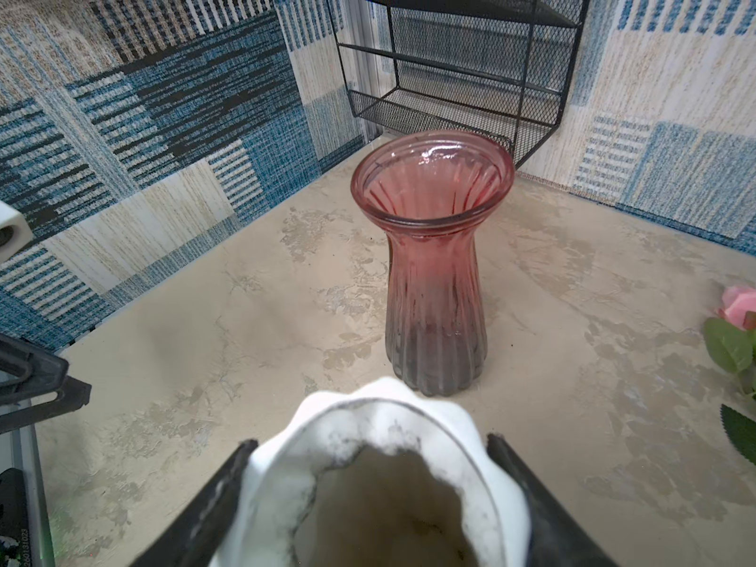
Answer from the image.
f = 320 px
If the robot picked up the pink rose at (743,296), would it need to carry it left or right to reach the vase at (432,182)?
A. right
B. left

B

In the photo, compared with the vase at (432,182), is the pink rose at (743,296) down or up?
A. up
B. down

B

